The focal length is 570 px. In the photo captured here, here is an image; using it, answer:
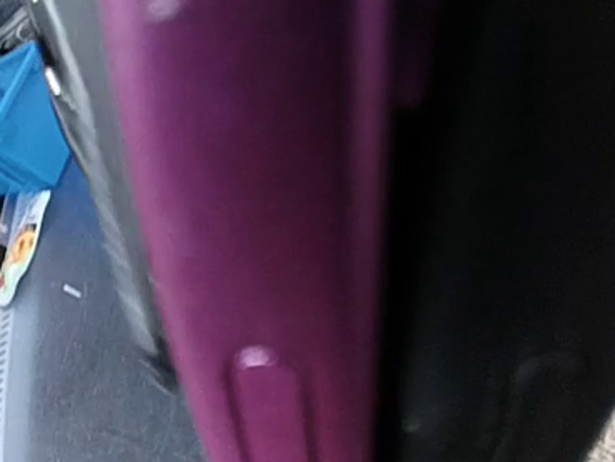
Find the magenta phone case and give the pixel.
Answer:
(247, 200)

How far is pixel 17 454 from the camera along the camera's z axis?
468mm

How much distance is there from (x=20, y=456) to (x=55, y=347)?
0.363 ft

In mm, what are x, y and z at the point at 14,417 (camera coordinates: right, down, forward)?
(-289, 185, 494)

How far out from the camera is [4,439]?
0.49 m

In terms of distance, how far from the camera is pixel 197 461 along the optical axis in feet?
1.19

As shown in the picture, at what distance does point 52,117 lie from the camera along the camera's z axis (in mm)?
622

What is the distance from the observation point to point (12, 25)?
3.451 feet

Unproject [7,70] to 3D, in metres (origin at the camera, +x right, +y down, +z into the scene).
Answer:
(-0.396, -0.198, 0.658)

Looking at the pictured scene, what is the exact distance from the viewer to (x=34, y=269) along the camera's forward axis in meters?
0.58

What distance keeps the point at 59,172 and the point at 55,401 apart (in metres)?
0.28

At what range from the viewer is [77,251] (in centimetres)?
54.9

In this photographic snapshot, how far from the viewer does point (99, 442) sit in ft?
1.37
